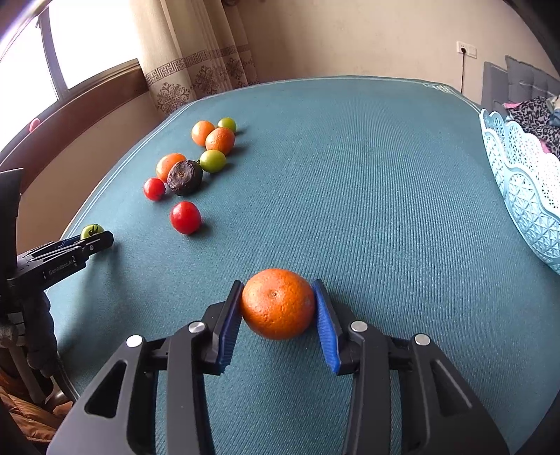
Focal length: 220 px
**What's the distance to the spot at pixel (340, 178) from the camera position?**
18.9 centimeters

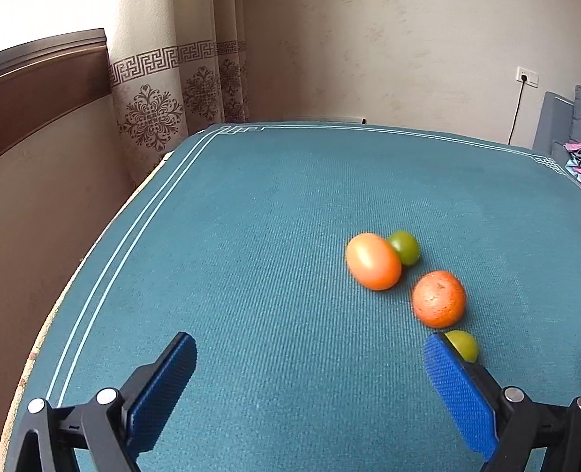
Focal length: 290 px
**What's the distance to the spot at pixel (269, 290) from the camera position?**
20.8 centimeters

